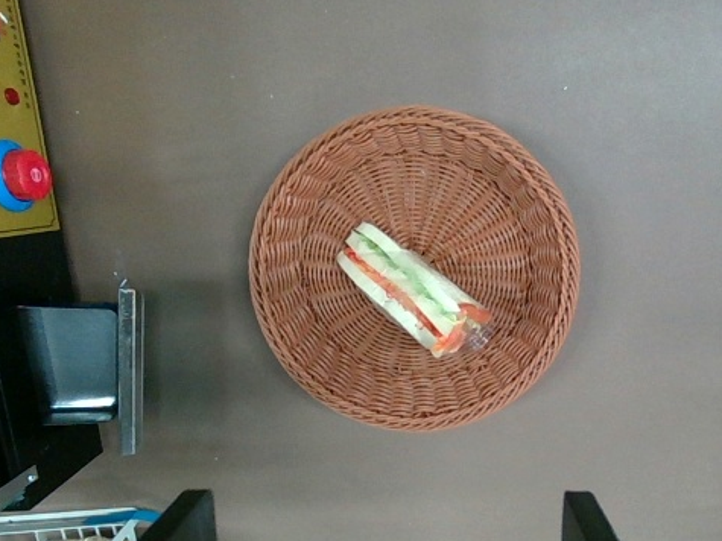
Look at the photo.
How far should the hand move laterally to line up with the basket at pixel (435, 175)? 1.3 centimeters right
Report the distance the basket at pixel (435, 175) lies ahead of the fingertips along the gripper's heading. 39.9 centimeters
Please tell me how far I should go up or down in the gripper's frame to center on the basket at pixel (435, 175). 11.2 centimeters up
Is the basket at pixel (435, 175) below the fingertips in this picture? no
